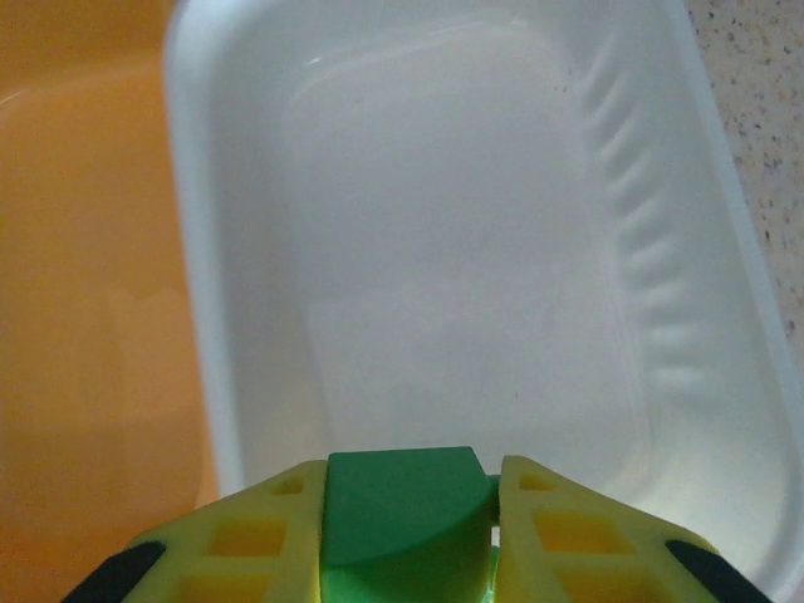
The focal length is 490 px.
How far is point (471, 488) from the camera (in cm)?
7.9
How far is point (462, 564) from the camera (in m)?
0.073
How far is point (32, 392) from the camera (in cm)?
23.0
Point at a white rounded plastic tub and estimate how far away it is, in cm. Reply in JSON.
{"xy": [467, 226], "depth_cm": 20.9}
